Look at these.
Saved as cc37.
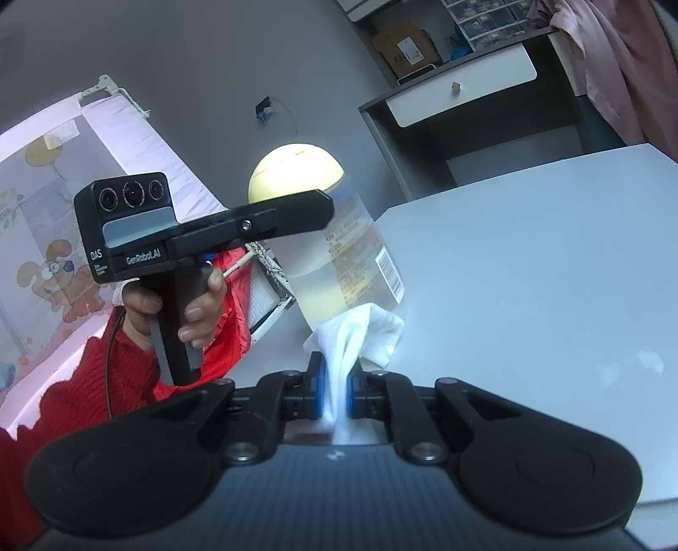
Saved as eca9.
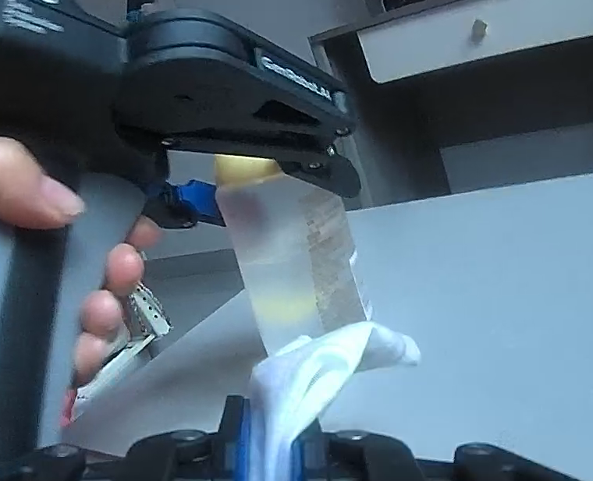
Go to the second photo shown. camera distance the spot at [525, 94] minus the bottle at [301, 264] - 55 inches.
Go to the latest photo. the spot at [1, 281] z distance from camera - 5 inches.
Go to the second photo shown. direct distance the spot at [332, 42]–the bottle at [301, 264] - 49 inches.
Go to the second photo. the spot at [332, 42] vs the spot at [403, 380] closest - The spot at [403, 380].
